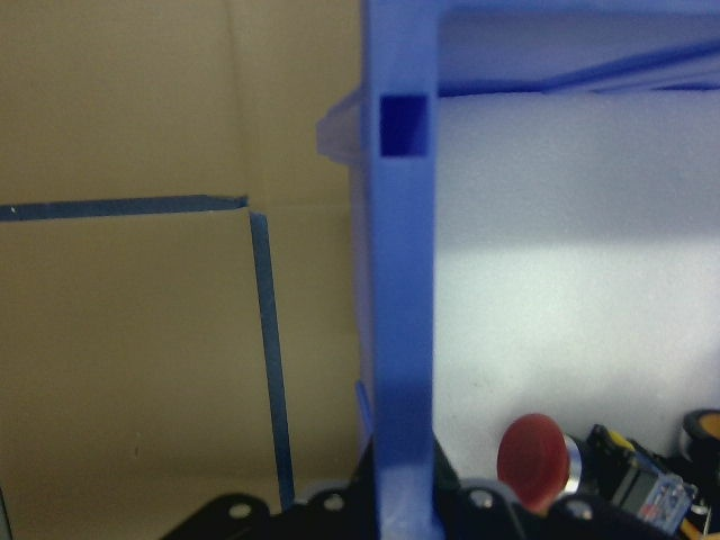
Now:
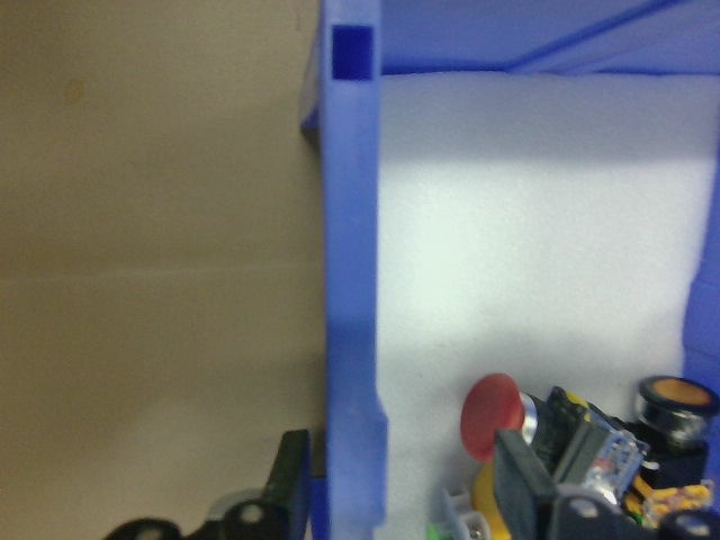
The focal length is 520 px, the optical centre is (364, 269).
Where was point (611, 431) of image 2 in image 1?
moved
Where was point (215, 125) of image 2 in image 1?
out of view
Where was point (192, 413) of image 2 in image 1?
out of view
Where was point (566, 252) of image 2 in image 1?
out of view
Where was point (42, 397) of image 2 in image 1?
out of view
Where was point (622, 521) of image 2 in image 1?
on the gripper
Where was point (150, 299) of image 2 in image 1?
out of view
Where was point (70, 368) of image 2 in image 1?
out of view
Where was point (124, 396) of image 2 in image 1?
out of view
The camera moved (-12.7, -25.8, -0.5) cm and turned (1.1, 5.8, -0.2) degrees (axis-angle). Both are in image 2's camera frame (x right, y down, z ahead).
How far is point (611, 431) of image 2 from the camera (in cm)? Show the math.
In image 1: it moved, so can't triangulate
Depth ≈ 22.6 cm
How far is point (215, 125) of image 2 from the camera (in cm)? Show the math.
In image 1: out of view, so can't triangulate
Depth ≈ 19.8 cm
